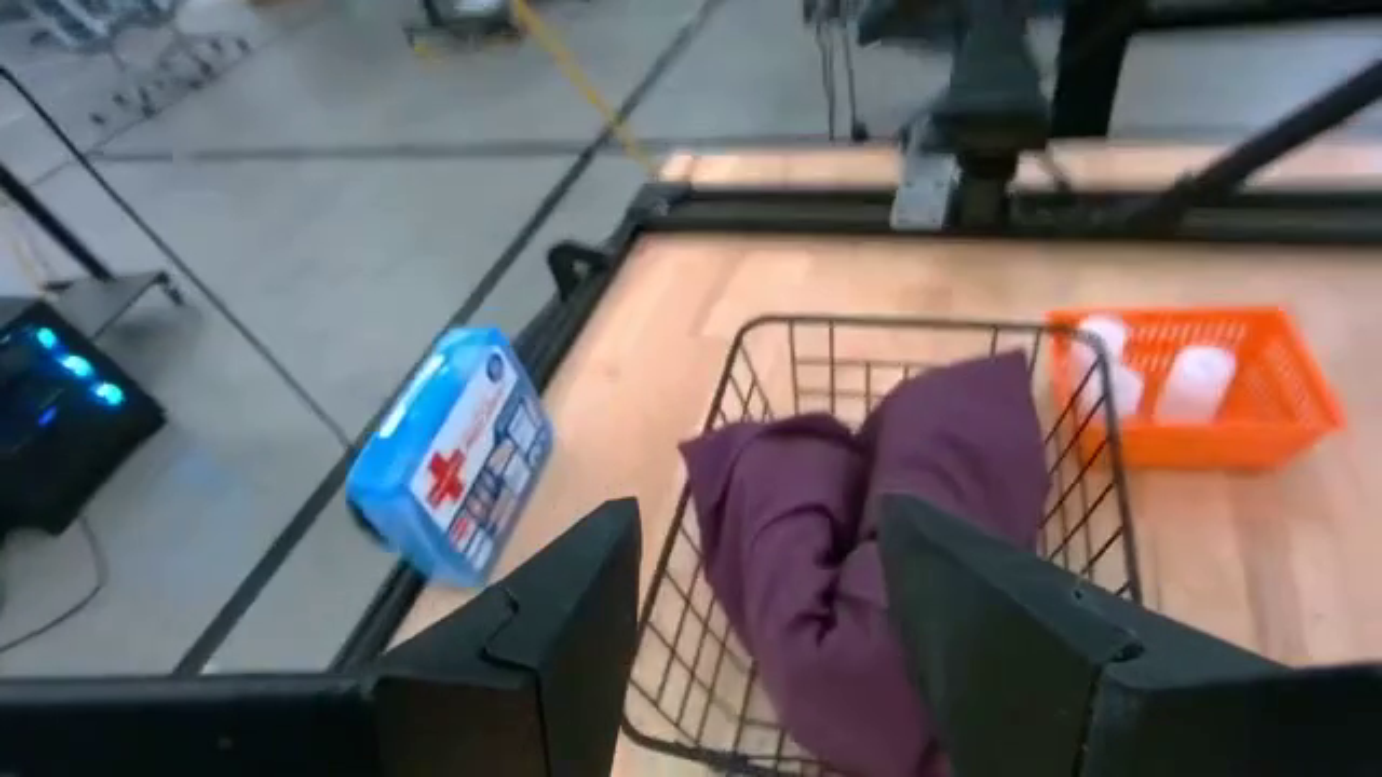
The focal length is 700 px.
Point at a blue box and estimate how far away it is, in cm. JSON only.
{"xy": [458, 450], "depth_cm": 47.4}
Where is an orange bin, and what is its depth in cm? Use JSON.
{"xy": [1279, 413], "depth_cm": 46.7}
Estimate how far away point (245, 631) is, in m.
1.579
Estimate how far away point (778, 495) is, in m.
0.345
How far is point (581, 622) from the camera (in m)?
0.071
